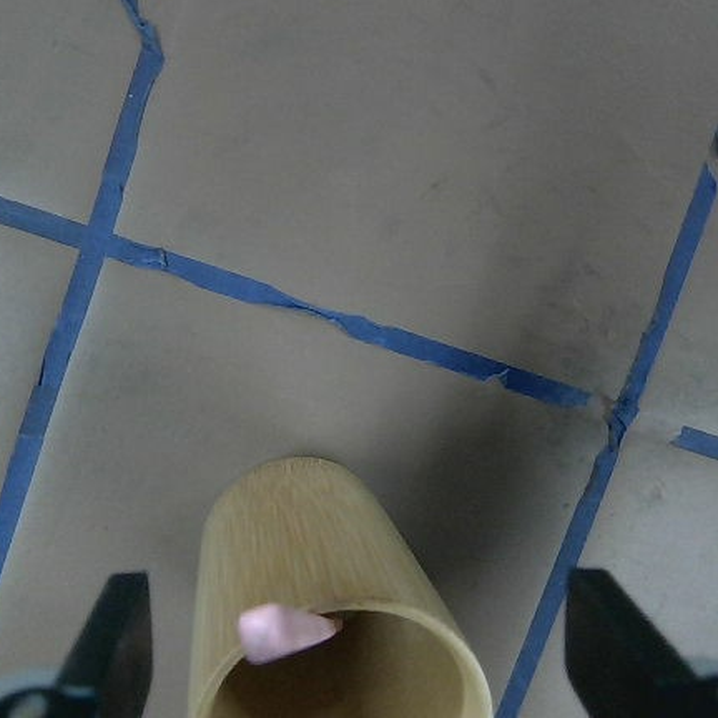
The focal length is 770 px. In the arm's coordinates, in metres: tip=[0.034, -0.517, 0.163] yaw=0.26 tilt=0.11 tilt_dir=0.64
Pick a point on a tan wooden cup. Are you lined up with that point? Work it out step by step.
Tan wooden cup: pixel (296, 536)
Going straight down, the gripper lands at: (289, 438)
Offset right in the picture ~ -0.005 m
Offset up in the picture ~ -0.014 m
Picture right, in the arm's axes = (cos(yaw), sin(yaw)) = (cos(0.26), sin(0.26)) = (0.966, 0.257)
Picture up, in the arm's axes = (-sin(yaw), cos(yaw)) = (-0.257, 0.966)
Move = offset right * picture right + offset up * picture up = -0.005 * (0.966, 0.257) + (-0.014) * (-0.257, 0.966) = (-0.001, -0.015) m
Target = tip + move = (0.034, -0.517) + (-0.001, -0.015) = (0.033, -0.532) m
Distance to move = sqrt((-0.001)**2 + (-0.015)**2) = 0.015 m
Lined up (within 0.02 m)? 0.015 < 0.02, so yes
